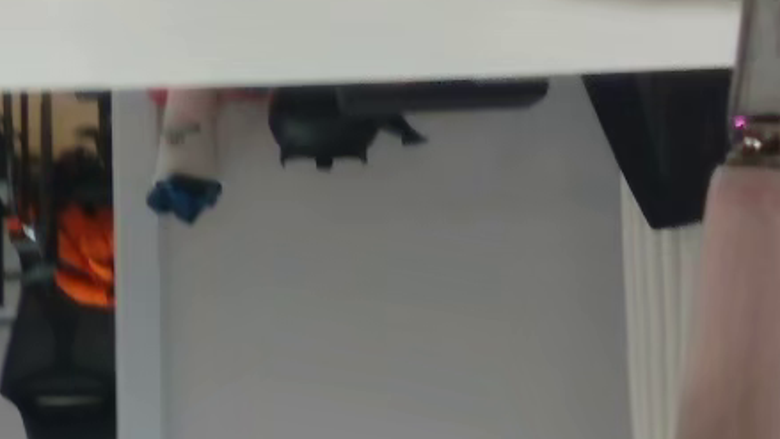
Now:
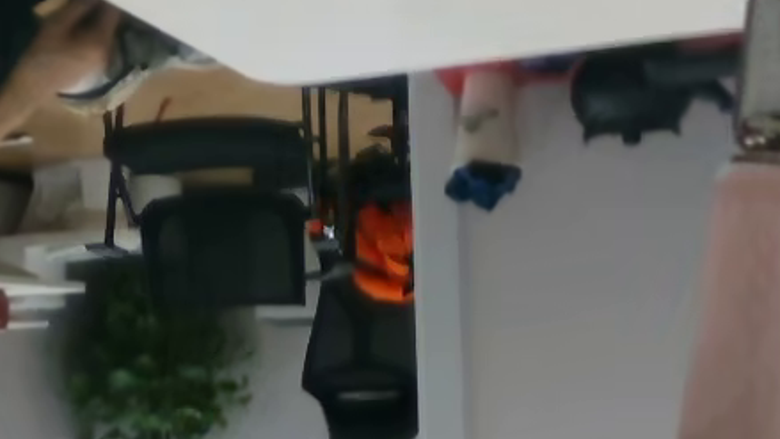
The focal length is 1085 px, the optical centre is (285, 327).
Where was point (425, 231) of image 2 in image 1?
[126, 239]
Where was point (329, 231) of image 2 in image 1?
[29, 231]
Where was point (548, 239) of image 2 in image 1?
[247, 253]
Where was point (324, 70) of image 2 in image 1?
[11, 79]
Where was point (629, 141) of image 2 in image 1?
[322, 165]
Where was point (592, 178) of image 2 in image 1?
[289, 197]
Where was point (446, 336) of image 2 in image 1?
[146, 347]
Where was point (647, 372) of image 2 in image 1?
[335, 385]
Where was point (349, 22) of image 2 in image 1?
[35, 34]
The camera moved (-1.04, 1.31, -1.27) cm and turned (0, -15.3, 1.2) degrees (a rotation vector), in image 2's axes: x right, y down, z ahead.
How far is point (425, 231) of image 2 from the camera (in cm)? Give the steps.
Match in image 1: (126, 239)
Lens distortion: small
Without the rotation = (126, 239) rotated by (0, 15.3, -1.2) degrees = (416, 240)
Parallax in x = 416 - 425 = -9 px, too small to triangulate
Depth by eye ≈ 140.5 cm
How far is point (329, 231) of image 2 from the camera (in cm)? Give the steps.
Match in image 1: (29, 231)
Lens distortion: small
Without the rotation = (29, 231) rotated by (0, 15.3, -1.2) degrees = (321, 236)
Parallax in x = 321 - 329 = -8 px, too small to triangulate
Depth by eye ≈ 285.0 cm
